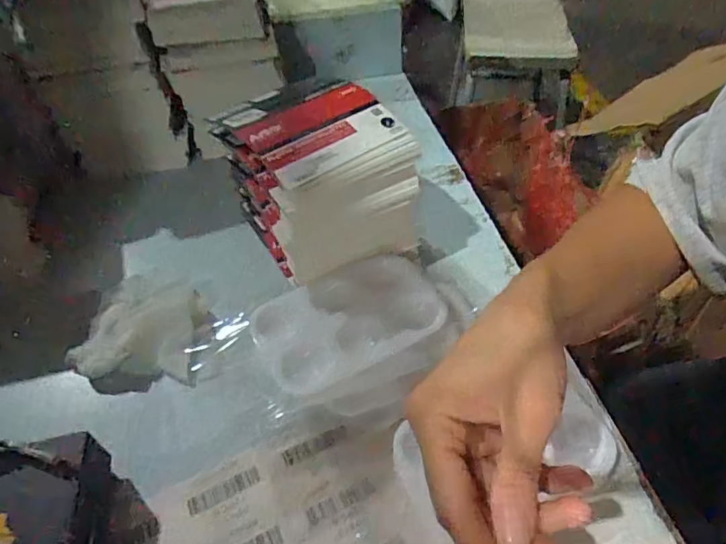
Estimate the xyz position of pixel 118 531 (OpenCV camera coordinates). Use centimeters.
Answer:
(-13.7, 14.7, 31.0)

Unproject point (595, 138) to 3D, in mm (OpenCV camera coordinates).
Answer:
(339, -195, 737)

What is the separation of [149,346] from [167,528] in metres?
0.131

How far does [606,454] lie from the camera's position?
307 mm

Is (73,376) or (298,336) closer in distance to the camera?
(298,336)

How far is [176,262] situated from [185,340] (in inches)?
3.57

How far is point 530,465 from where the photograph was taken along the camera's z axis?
0.208 m

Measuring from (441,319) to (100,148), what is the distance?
38.5 cm

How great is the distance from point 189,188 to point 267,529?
1.278 ft

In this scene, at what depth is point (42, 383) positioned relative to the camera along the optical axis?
39.4cm

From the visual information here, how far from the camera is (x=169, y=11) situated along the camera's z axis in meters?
0.481

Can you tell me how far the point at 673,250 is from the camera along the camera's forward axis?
32.5 centimetres

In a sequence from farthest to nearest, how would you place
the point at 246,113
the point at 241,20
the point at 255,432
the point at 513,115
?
the point at 513,115 > the point at 241,20 > the point at 246,113 > the point at 255,432

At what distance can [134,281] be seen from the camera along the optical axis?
0.448 meters

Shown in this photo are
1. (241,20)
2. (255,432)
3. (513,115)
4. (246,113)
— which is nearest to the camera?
(255,432)

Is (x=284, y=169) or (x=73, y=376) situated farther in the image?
(x=73, y=376)

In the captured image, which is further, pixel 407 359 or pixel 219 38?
pixel 219 38

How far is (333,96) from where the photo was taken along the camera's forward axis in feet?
1.272

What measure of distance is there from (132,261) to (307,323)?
19.5 cm

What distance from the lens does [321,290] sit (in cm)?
37.3

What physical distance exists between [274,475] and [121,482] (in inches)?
3.55

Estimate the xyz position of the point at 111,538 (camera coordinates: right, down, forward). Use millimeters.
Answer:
(-139, 149, 306)

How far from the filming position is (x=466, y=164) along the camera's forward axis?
0.893 metres
